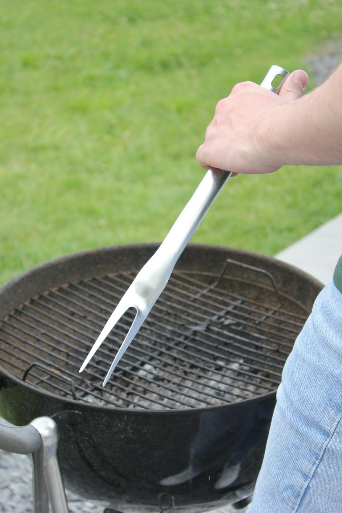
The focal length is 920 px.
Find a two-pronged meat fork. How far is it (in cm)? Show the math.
Location: (169, 250)
Edge pixels: (79, 371), (282, 68)
Apparent span = √((282 - 79)² + (371 - 68)²) = 365 px
Actual span ≈ 43.3 cm
Distance from the camera = focal length × actual span / apparent span = 920 × 43.3 / 365 = 109.1 cm
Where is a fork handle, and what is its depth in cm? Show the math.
Location: (203, 197)
Edge pixels: (164, 268), (280, 66)
Apparent span = √((280 - 164)² + (268 - 66)²) = 233 px
Actual span ≈ 28.3 cm
Distance from the camera = focal length × actual span / apparent span = 920 × 28.3 / 233 = 111.7 cm
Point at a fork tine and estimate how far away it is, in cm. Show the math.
Location: (126, 343)
Edge pixels: (102, 385), (142, 313)
Apparent span = √((142 - 102)² + (385 - 313)²) = 82 px
Actual span ≈ 9.7 cm
Distance from the camera = focal length × actual span / apparent span = 920 × 9.7 / 82 = 108.8 cm
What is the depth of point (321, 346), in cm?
98.4
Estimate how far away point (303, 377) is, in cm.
99.7
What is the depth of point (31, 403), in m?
1.283
